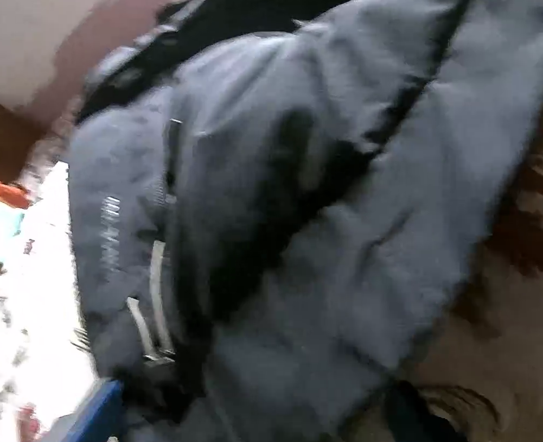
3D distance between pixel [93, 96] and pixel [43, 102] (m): 1.346
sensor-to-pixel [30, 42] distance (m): 1.023
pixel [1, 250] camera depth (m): 0.660
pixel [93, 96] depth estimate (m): 0.299
